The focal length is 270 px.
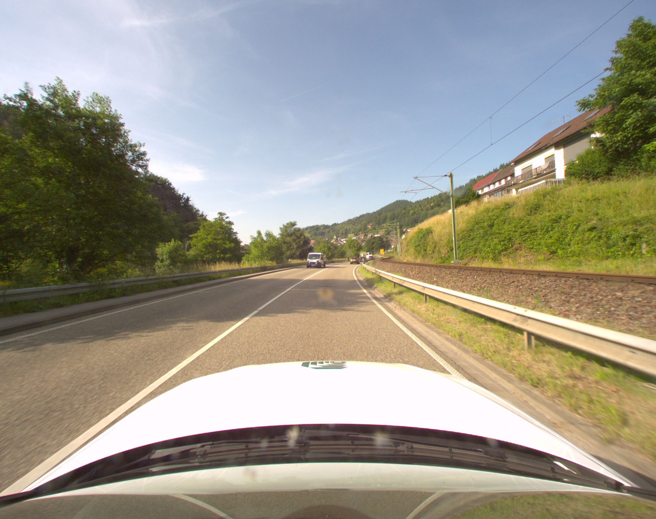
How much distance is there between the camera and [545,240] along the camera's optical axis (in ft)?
61.3

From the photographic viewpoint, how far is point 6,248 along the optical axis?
1028 centimetres

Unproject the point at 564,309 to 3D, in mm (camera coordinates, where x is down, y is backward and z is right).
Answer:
(1047, -5991, 5011)

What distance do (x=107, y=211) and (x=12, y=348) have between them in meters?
11.0

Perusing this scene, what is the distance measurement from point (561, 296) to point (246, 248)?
208ft

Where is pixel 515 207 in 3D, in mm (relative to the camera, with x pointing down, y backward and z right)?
(-4319, -23488, 15714)

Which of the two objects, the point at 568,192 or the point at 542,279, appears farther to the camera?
the point at 568,192

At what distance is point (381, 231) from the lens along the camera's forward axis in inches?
2283

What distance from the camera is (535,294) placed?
7237mm

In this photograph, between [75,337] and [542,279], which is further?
[542,279]

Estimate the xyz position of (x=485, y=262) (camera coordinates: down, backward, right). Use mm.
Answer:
(170, -18117, 10153)

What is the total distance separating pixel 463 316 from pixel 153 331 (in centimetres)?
648

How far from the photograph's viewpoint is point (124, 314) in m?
7.12

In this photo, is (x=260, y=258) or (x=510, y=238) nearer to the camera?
(x=510, y=238)

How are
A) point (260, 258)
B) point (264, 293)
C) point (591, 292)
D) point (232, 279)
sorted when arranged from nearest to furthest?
point (591, 292), point (264, 293), point (232, 279), point (260, 258)

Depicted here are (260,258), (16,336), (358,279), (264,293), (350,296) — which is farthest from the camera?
(260,258)

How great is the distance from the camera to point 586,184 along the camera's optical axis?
70.4 feet

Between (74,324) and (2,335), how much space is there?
105 centimetres

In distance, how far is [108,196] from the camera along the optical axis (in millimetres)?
14648

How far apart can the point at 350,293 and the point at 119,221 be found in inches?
442

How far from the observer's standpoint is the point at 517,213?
22408 mm

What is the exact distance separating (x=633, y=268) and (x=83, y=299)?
19.7m

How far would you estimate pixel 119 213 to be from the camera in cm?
1240
